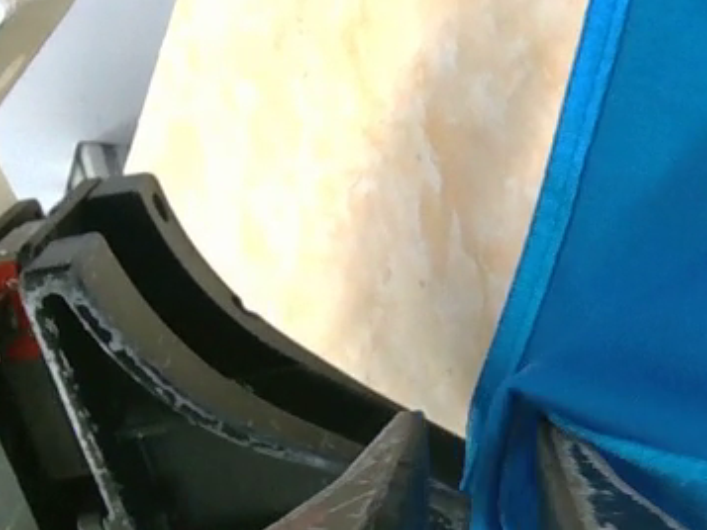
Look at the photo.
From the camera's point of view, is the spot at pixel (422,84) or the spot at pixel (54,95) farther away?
The spot at pixel (54,95)
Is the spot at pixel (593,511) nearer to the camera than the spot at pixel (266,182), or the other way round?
The spot at pixel (593,511)
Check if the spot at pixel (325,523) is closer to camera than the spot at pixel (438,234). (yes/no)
Yes
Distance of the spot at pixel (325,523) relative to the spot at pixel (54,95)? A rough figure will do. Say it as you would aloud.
Forty-eight centimetres
